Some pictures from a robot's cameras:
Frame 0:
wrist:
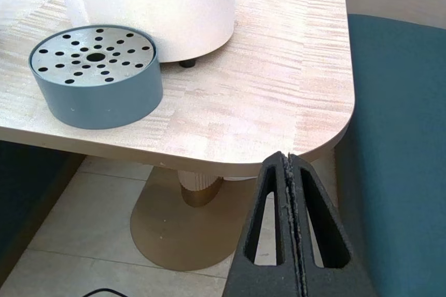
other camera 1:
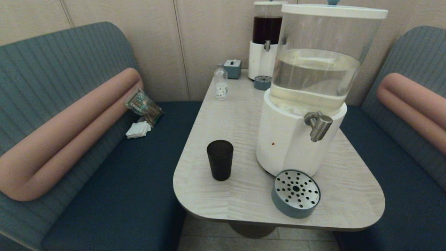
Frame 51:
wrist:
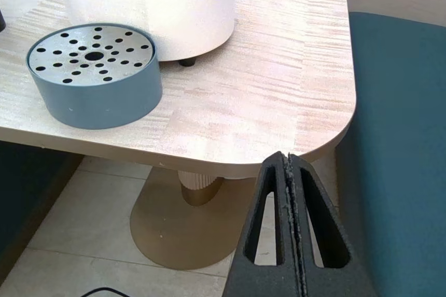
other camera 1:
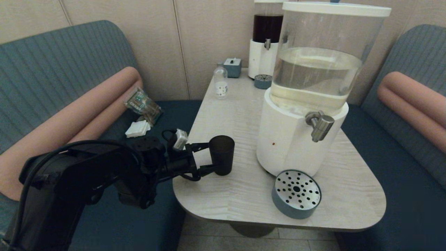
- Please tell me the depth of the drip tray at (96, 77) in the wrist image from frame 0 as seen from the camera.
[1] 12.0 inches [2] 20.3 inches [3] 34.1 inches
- 1
